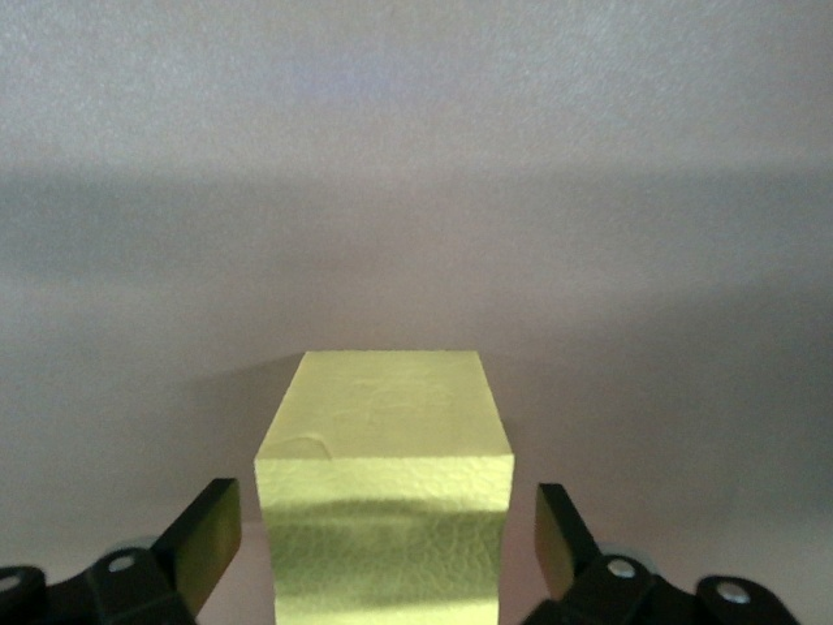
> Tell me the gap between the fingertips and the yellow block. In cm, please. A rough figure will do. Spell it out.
five centimetres
